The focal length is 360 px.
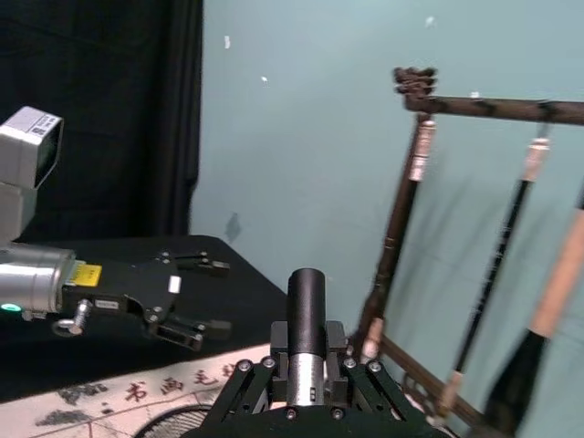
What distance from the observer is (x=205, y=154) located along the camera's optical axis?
3.073ft

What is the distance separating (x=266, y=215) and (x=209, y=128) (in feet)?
1.13

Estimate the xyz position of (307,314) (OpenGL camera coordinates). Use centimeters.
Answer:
(0.8, -4.3, -16.3)

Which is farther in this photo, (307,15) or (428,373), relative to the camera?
(307,15)

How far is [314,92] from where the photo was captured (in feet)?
1.96

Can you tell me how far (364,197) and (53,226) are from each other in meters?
0.74

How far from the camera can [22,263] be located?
11.89 inches

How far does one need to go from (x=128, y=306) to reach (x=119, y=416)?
0.380 feet

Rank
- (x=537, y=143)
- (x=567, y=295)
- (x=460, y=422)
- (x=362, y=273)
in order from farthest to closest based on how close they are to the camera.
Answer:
(x=362, y=273)
(x=460, y=422)
(x=537, y=143)
(x=567, y=295)

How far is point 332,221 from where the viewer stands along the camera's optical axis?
568mm

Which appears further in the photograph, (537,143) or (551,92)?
(551,92)

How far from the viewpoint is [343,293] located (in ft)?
1.80

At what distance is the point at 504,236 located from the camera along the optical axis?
10.01 inches

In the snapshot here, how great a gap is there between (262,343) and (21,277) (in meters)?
0.30

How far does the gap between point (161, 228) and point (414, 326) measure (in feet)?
2.39

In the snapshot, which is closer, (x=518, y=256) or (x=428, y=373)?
(x=428, y=373)

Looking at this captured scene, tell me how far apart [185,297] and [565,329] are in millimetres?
494

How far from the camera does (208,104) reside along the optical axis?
92.3cm

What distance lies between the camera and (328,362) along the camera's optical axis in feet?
0.49

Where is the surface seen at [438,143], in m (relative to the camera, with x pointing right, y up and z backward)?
(0.176, 0.090, -0.425)

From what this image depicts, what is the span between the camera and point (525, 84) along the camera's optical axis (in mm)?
349

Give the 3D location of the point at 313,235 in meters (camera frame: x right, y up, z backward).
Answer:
(0.040, -0.028, -0.604)

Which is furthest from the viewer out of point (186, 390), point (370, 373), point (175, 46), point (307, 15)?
point (175, 46)
